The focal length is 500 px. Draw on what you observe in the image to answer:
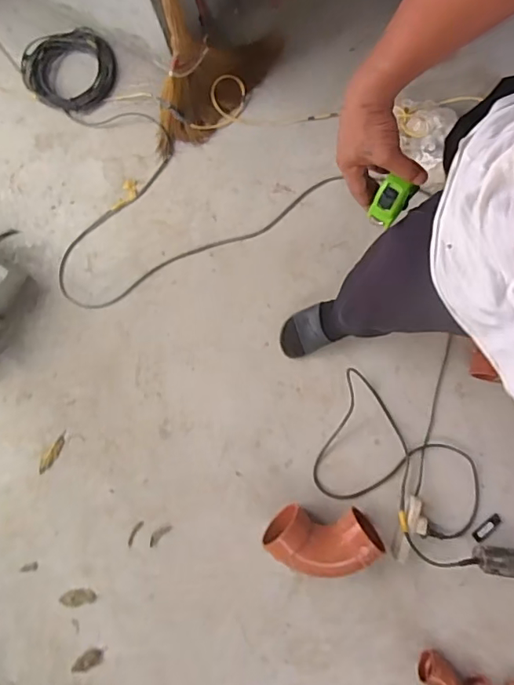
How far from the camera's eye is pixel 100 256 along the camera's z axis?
4.186 ft

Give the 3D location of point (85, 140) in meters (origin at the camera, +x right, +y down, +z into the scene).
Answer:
(-0.460, -0.550, 1.270)

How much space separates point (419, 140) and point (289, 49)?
439mm

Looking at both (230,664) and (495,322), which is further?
(230,664)

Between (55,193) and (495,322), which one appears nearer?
(495,322)

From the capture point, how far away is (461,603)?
1.286 metres

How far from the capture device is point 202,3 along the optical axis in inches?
44.95

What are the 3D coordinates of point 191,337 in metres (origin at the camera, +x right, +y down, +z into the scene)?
(-0.160, -0.031, 1.275)

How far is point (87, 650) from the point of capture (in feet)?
4.160

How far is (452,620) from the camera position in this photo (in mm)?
1279

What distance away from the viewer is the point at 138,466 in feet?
4.207

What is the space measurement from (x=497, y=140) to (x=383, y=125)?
113 mm

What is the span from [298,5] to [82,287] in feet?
3.178

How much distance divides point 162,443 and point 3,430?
0.379 m

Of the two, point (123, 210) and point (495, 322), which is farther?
point (123, 210)

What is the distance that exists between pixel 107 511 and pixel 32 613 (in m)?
0.245

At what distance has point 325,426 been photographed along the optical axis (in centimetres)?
127.7

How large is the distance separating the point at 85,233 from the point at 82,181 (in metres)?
0.145

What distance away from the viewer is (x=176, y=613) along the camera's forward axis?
1.290m

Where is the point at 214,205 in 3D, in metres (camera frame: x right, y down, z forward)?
(-0.110, -0.371, 1.265)

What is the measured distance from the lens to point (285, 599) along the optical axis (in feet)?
4.228
